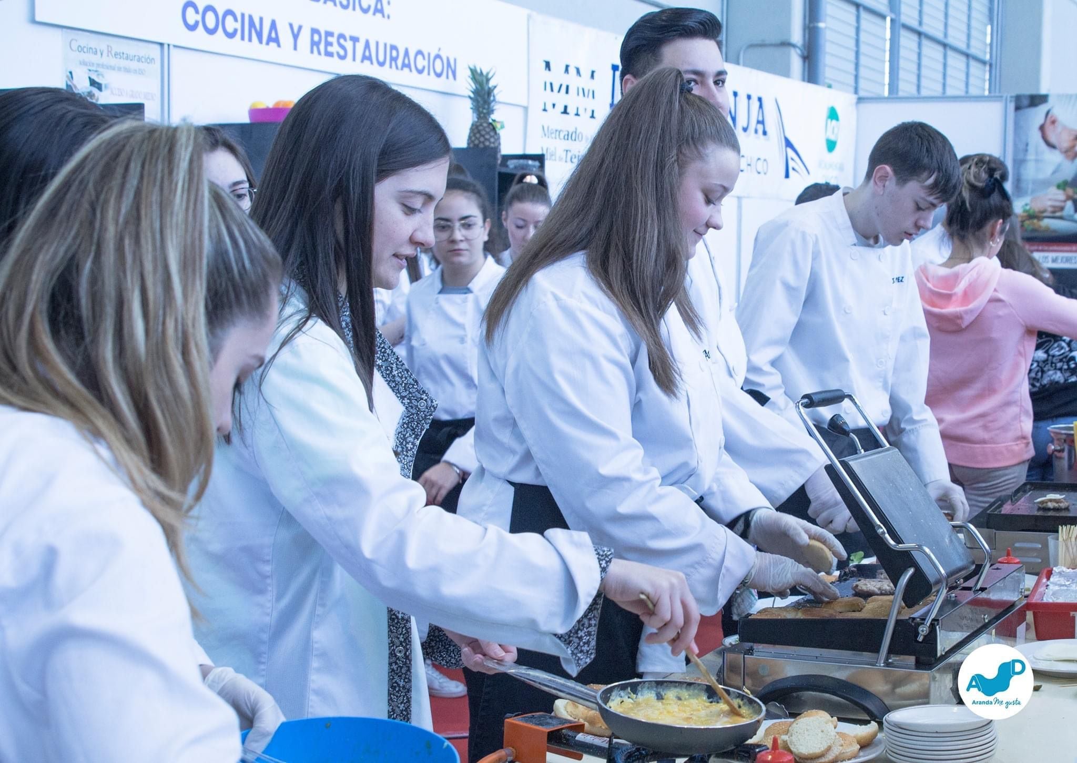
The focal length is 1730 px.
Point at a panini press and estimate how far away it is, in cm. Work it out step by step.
Position in the image: (915, 575)
Edge pixels: (828, 710), (932, 500)
Apparent span = sqrt((932 - 828)^2 + (710 - 500)^2) = 234 px
Actual span: about 40.1 cm
Distance = focal length * actual span / apparent span = 1730 * 40.1 / 234 = 296.5 cm
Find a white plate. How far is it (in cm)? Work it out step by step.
Position in the image: (936, 719)
Edge pixels: (883, 719), (990, 721)
Apparent span = sqrt((990 - 883)^2 + (721 - 719)^2) = 107 px
Actual span: about 16.3 cm
Distance = focal length * actual span / apparent span = 1730 * 16.3 / 107 = 263.5 cm
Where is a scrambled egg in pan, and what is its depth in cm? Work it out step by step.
Position in the image: (676, 709)
Edge pixels: (610, 703), (747, 719)
Apparent span = sqrt((747 - 610)^2 + (719 - 703)^2) = 138 px
Actual span: about 21.4 cm
Distance = focal length * actual span / apparent span = 1730 * 21.4 / 138 = 268.3 cm
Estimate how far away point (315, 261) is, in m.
2.76
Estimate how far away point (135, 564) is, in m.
1.89
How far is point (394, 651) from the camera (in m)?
2.85
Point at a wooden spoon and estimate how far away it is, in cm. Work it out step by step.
Position in the image: (705, 672)
Edge pixels: (640, 594), (742, 716)
Apparent span = sqrt((742 - 640)^2 + (716 - 594)^2) = 159 px
Actual span: about 24.6 cm
Distance = focal length * actual span / apparent span = 1730 * 24.6 / 159 = 267.7 cm
